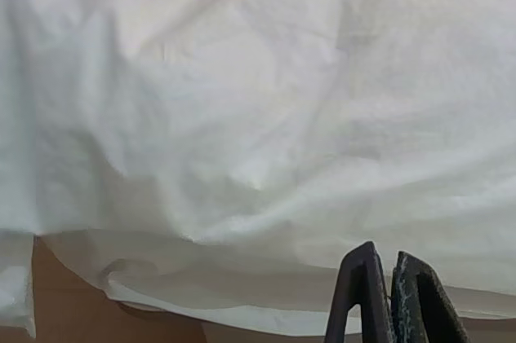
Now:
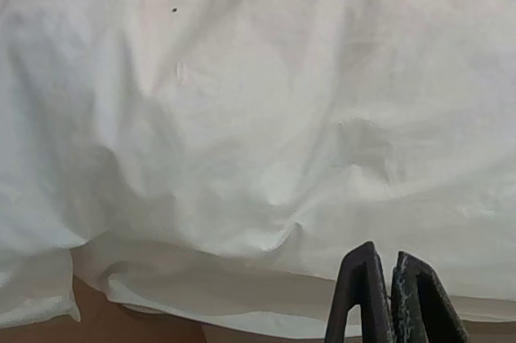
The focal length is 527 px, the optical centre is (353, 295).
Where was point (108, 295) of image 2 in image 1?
[108, 293]
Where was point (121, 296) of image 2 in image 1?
[119, 293]
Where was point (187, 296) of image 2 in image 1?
[184, 291]
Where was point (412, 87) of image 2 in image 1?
[409, 80]
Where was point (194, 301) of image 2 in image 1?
[191, 295]
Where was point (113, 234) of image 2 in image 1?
[109, 226]
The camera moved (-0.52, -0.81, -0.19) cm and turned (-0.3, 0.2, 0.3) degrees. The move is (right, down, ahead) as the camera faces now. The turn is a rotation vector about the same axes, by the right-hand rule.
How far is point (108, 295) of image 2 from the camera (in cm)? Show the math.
Same point in image 1: (108, 293)
Lens distortion: small
With the camera's turn undone = (108, 293) rotated by (0.3, -0.2, -0.3) degrees = (106, 292)
Parallax in y = 292 - 295 = -3 px, too small to triangulate
Estimated depth: about 61.1 cm
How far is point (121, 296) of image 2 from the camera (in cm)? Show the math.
Same point in image 1: (119, 293)
Lens distortion: small
With the camera's turn undone = (119, 293) rotated by (0.3, -0.2, -0.3) degrees = (117, 291)
Parallax in y = 291 - 296 = -5 px, too small to triangulate
Estimated depth: about 60.3 cm
